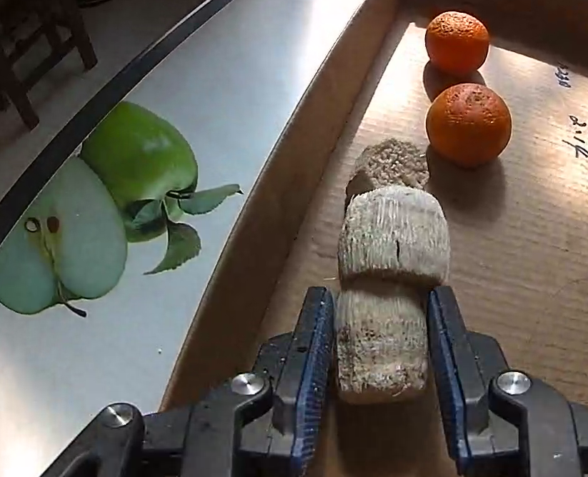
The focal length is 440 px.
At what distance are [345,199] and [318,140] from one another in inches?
0.98

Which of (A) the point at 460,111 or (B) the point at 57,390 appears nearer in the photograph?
(B) the point at 57,390

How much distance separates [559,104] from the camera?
7.03 inches

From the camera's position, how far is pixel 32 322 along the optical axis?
0.129 meters

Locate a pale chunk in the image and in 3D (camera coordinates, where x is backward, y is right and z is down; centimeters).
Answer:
(381, 346), at (-10.9, 2.2, 2.8)

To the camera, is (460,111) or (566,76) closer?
(460,111)

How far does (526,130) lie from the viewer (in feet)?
0.562

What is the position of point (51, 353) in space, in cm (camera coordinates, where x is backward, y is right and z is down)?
(-12.7, -8.2, 4.0)

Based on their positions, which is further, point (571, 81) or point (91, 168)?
point (571, 81)

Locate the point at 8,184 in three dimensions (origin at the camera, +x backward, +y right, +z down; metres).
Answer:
(-1.091, -0.851, -0.123)

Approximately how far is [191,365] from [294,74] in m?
0.136

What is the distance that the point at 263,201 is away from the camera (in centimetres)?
12.6

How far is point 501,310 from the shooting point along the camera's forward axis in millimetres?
135

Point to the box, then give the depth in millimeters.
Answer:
(533, 3), 198 millimeters

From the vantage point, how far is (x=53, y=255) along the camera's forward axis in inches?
5.38

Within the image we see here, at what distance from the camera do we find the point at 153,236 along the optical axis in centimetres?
15.0

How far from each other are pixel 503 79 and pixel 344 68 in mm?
87

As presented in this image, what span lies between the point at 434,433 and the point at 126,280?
109 millimetres

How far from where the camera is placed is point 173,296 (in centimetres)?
14.4
